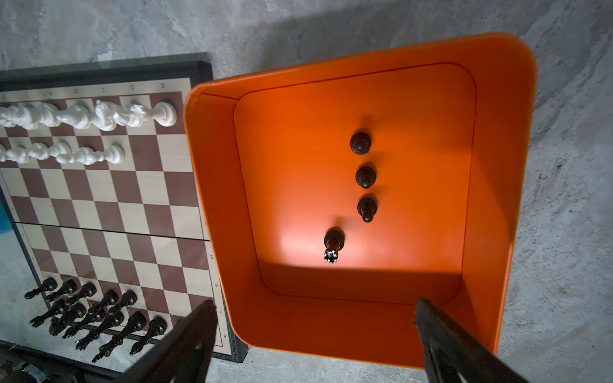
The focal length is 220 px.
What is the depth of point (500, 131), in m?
0.119
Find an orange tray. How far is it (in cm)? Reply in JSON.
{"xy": [215, 199], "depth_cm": 15.5}
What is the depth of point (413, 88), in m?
0.150
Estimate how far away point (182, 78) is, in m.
0.172
